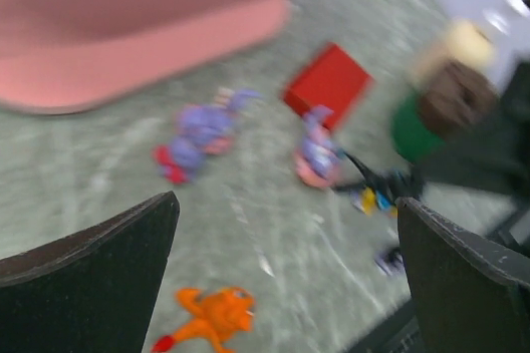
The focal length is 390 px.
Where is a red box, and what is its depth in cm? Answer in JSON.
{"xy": [332, 81], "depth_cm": 52.9}
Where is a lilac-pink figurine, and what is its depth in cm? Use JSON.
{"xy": [205, 126], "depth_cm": 39.9}
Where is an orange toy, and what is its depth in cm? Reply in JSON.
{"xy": [220, 314], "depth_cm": 32.6}
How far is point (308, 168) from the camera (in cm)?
45.8
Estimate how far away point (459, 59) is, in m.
0.558
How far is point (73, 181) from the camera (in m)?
0.362
